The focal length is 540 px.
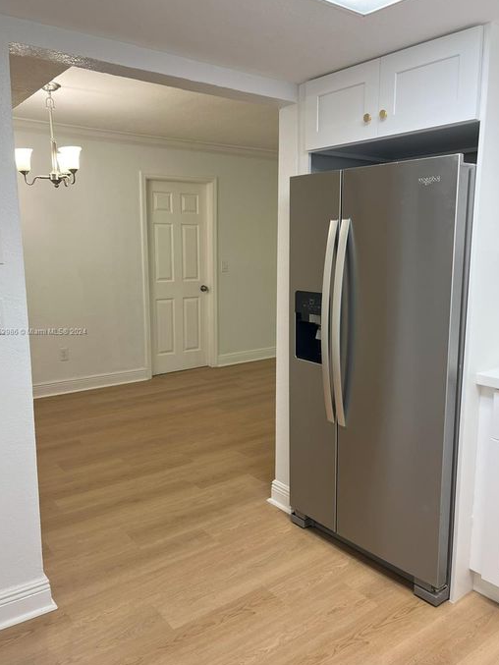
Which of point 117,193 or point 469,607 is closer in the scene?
point 469,607

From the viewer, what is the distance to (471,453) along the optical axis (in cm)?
215

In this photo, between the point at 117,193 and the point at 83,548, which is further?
the point at 117,193

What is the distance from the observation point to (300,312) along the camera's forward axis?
258cm

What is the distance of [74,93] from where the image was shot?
3720mm

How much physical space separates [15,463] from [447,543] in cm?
169

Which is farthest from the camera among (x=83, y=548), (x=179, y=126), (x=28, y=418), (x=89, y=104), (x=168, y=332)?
(x=168, y=332)

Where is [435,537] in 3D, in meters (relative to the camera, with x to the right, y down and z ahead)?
(0.72, 0.79, 2.11)

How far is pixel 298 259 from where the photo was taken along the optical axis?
2.55m

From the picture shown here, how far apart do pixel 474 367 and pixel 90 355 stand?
3.95 m

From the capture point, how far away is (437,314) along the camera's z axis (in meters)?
2.01

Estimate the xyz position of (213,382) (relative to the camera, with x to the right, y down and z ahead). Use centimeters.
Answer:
(-37, 51, 554)

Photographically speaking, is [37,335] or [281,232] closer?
[281,232]

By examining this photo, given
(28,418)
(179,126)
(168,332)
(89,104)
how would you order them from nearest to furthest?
(28,418)
(89,104)
(179,126)
(168,332)

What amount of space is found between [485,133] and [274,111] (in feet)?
8.25

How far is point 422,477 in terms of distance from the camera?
2.13 meters

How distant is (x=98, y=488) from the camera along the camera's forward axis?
3.21 meters

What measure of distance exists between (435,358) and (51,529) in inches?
81.0

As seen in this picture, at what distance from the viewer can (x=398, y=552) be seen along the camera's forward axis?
7.38 ft

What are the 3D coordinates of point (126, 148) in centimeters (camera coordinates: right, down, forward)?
(-118, -176, 519)

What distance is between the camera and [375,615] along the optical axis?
2112 millimetres

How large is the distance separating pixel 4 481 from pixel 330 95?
2115 mm

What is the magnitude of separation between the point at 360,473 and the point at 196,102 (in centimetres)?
289
